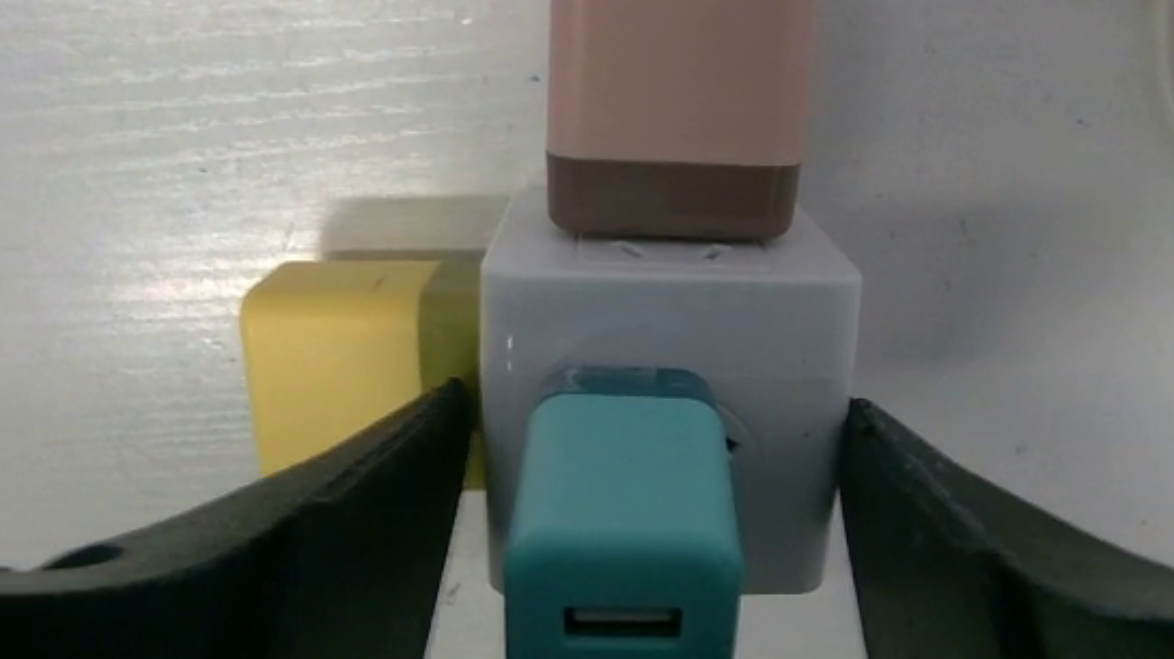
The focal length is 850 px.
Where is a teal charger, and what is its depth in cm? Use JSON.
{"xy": [625, 552], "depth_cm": 8.7}
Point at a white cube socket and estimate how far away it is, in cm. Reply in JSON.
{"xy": [759, 317], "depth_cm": 12.6}
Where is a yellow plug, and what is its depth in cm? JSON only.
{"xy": [347, 337], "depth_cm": 14.9}
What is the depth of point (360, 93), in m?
0.168
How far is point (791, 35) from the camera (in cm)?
12.7
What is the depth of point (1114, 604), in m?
0.061
